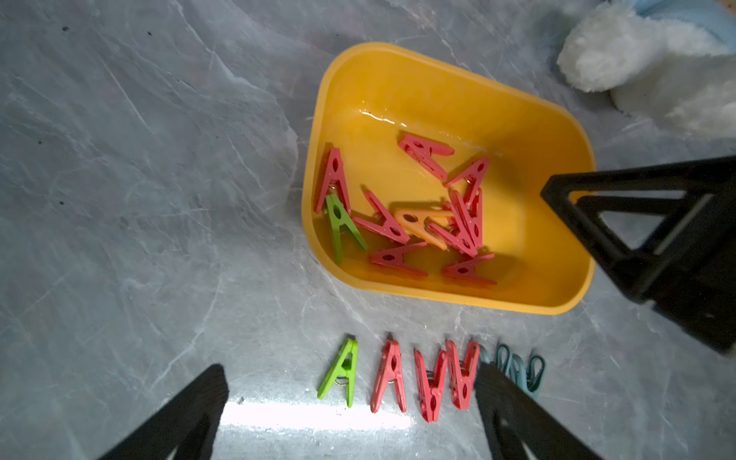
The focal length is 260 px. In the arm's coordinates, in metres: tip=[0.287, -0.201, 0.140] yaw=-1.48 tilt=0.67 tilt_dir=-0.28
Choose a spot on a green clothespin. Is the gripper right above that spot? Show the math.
Green clothespin: at (343, 366)
Going straight down, the gripper lands at: (314, 317)
Gap right in the image ~ 0.026 m
Gap up in the image ~ -0.039 m
Image right, in the arm's axes = (cos(yaw), sin(yaw)) = (cos(-1.48), sin(-1.48)) = (0.091, -0.996)
Image up, in the arm's axes = (-sin(yaw), cos(yaw)) = (0.996, 0.091)
Move = gap right * image right + gap up * image up = 0.026 * (0.091, -0.996) + (-0.039) * (0.996, 0.091) = (-0.036, -0.029) m
Goal = tip + move = (0.287, -0.201) + (-0.036, -0.029) = (0.251, -0.230) m
Length of the move = sqrt((-0.036)**2 + (-0.029)**2) = 0.046 m
Lined up (within 0.02 m)? 0.046 >= 0.02, so no
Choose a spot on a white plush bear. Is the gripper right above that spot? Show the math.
White plush bear: at (653, 50)
Going straight down, the gripper lands at: (314, 317)
Gap right in the image ~ 0.323 m
Gap up in the image ~ 0.241 m
Image right, in the arm's axes = (cos(yaw), sin(yaw)) = (cos(-1.48), sin(-1.48)) = (0.091, -0.996)
Image up, in the arm's axes = (-sin(yaw), cos(yaw)) = (0.996, 0.091)
Move = gap right * image right + gap up * image up = 0.323 * (0.091, -0.996) + 0.241 * (0.996, 0.091) = (0.269, -0.300) m
Goal = tip + move = (0.287, -0.201) + (0.269, -0.300) = (0.556, -0.501) m
Length of the move = sqrt(0.269**2 + (-0.300)**2) = 0.403 m
Lined up (within 0.02 m)? 0.403 >= 0.02, so no
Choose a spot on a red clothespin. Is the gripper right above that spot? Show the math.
Red clothespin: at (389, 372)
Going straight down, the gripper lands at: (314, 317)
Gap right in the image ~ 0.063 m
Gap up in the image ~ -0.044 m
Image right, in the arm's axes = (cos(yaw), sin(yaw)) = (cos(-1.48), sin(-1.48)) = (0.091, -0.996)
Image up, in the arm's axes = (-sin(yaw), cos(yaw)) = (0.996, 0.091)
Move = gap right * image right + gap up * image up = 0.063 * (0.091, -0.996) + (-0.044) * (0.996, 0.091) = (-0.038, -0.067) m
Goal = tip + move = (0.287, -0.201) + (-0.038, -0.067) = (0.249, -0.268) m
Length of the move = sqrt((-0.038)**2 + (-0.067)**2) = 0.077 m
Lined up (within 0.02 m)? 0.077 >= 0.02, so no
